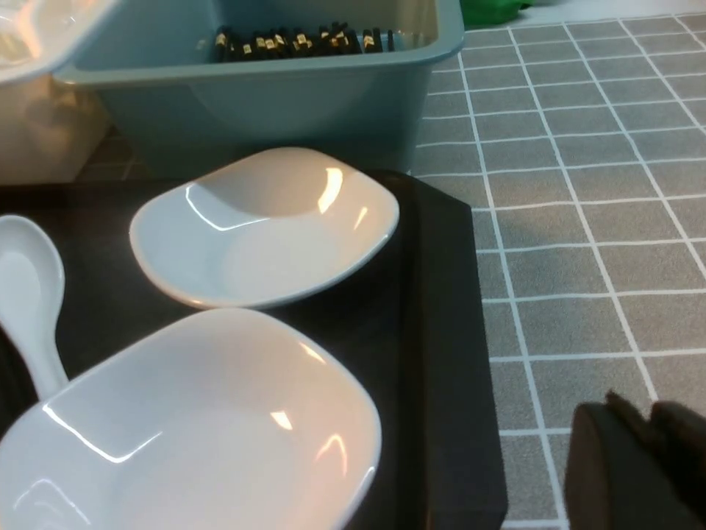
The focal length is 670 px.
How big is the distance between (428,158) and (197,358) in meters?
0.219

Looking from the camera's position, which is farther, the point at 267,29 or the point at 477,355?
the point at 267,29

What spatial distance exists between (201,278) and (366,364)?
0.331 ft

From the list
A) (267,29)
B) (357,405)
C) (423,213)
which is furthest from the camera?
(267,29)

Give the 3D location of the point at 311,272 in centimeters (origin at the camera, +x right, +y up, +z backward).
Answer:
(-2.1, -0.4, -34.3)

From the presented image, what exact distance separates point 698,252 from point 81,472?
0.306m

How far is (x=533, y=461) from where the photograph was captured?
0.257m

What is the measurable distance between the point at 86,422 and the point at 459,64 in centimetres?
40.9

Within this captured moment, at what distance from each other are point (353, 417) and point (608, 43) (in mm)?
441

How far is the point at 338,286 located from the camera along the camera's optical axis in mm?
341

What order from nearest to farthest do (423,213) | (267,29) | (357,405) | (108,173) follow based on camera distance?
(357,405), (423,213), (108,173), (267,29)

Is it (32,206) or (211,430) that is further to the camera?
(32,206)

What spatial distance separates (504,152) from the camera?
17.15 inches

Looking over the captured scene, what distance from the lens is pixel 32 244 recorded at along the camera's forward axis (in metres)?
0.363

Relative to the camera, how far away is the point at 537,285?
33.4 centimetres

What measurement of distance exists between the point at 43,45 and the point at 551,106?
0.347 meters

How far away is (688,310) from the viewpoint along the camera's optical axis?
0.310 m

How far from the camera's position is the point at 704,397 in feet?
0.890

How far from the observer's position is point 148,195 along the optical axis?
0.413 metres

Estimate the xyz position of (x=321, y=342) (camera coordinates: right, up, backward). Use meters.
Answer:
(-0.015, -0.036, -0.312)

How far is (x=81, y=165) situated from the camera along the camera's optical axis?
0.459 metres

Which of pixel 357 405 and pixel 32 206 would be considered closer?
pixel 357 405

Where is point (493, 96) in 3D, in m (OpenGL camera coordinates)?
(0.105, 0.126, -0.498)
